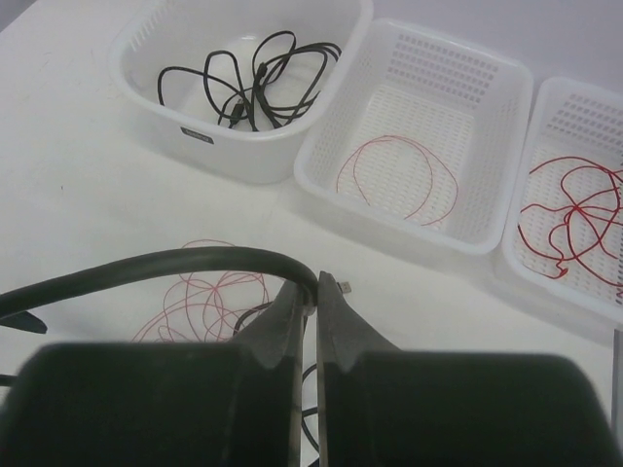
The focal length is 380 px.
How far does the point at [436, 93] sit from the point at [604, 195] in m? 0.312 m
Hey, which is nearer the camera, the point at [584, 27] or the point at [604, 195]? the point at [584, 27]
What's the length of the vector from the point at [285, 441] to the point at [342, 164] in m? 0.550 m
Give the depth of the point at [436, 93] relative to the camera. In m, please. 0.648 m
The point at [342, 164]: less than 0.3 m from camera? no
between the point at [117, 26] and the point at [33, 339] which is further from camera the point at [117, 26]
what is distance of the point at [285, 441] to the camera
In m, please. 0.068 m
